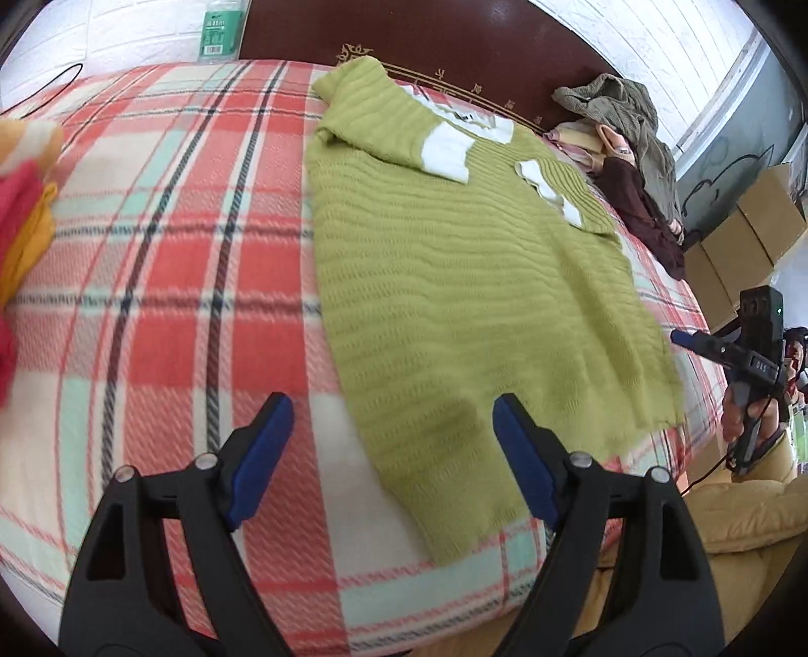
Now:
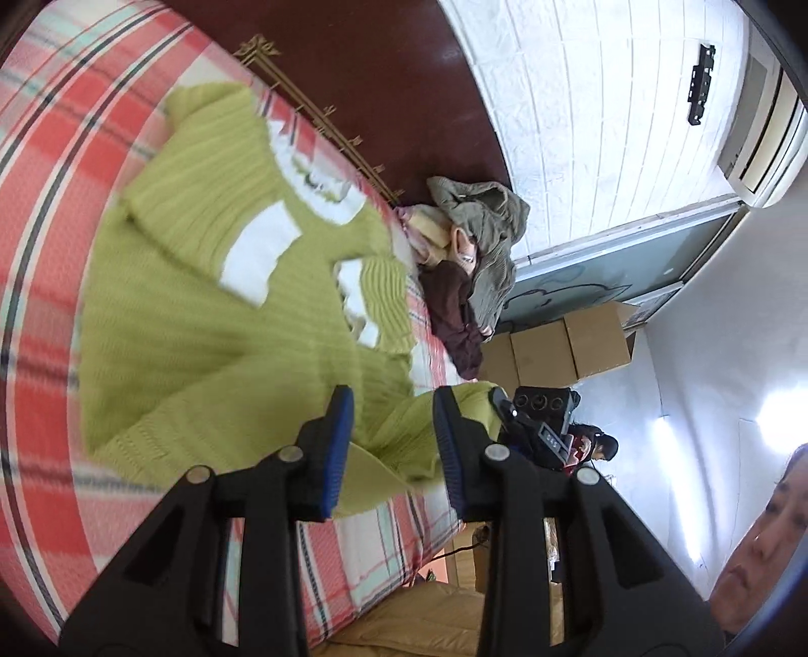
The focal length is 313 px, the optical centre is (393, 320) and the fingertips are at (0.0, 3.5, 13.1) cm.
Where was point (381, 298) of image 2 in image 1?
[567, 190]
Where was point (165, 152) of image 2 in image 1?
[335, 103]
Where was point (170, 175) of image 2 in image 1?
[349, 109]
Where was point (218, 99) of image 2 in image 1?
[354, 67]
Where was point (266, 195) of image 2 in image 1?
[431, 120]
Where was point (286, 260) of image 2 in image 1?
[471, 160]
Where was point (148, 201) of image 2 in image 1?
[341, 122]
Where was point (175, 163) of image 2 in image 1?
[347, 104]
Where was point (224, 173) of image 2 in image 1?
[390, 107]
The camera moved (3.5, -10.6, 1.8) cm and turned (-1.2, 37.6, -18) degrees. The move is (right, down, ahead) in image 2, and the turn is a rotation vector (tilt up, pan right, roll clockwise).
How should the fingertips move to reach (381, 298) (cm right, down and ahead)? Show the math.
Match in image 1: (567, 190)
Lens distortion: too large to triangulate
Estimated depth: about 37.6 cm
Right of the camera = (x - centre x) * depth / focal length = (381 - 393) * 37.6 / 313 = -1.4 cm
Down from the camera = (y - centre y) * depth / focal length = (298 - 320) * 37.6 / 313 = -2.6 cm
Offset = (right, down, depth) - fingertips = (-1.4, -2.6, 37.6) - (0.0, 3.5, 13.1) = (-1.4, -6.1, 24.5) cm
Between the fingers? no
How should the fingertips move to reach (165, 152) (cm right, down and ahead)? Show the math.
Match in image 1: (335, 103)
Lens distortion: too large to triangulate
Estimated depth: about 13.3 cm
Right of the camera: about -14.0 cm
Down from the camera: about -10.3 cm
Offset = (right, down, depth) - fingertips = (-14.0, -10.3, 13.3) - (0.0, 3.5, 13.1) = (-14.0, -13.8, 0.2) cm
Between the fingers? no
